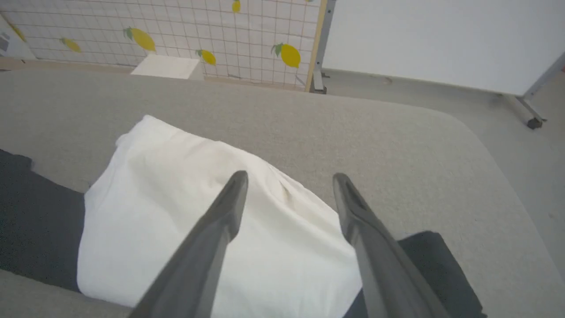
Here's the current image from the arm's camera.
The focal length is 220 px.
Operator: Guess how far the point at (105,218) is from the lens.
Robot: ~24.3 cm
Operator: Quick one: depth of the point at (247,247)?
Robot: ~22.4 cm
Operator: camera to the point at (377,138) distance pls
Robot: ~36.8 cm
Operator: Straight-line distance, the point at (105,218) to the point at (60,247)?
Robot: ~5.0 cm
